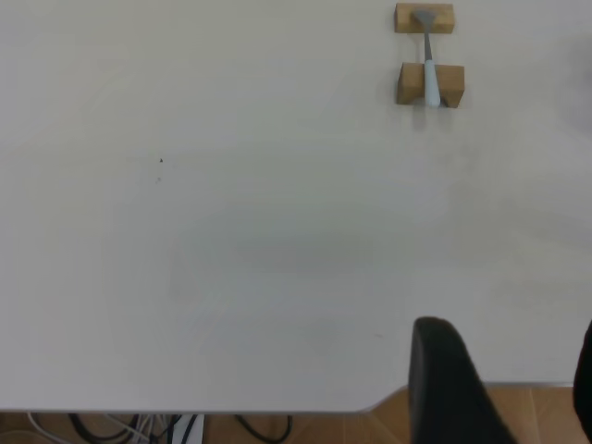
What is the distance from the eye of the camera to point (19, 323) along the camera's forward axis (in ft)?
1.602

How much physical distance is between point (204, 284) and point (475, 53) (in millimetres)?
368

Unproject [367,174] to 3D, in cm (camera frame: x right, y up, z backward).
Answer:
(6.2, 5.2, -54.0)

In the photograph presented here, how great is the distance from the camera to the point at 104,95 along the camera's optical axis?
586 mm

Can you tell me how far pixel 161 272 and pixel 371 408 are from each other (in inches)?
8.43

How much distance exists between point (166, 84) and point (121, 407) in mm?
322

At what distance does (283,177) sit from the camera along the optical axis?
541 mm

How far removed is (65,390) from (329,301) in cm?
22.8

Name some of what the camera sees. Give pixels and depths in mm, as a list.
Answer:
- blue spoon (430,80): 543 mm

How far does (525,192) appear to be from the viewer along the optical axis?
52.8 cm

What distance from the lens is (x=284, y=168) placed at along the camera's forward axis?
54.5 centimetres

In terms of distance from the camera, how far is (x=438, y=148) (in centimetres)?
55.0

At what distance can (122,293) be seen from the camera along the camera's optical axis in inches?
19.56

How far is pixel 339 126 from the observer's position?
56.4 centimetres

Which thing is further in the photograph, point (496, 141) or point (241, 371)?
point (496, 141)

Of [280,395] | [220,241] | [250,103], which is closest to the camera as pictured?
[280,395]

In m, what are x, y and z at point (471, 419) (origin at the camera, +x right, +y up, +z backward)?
(0.025, -0.029, -0.086)

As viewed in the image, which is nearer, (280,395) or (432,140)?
(280,395)
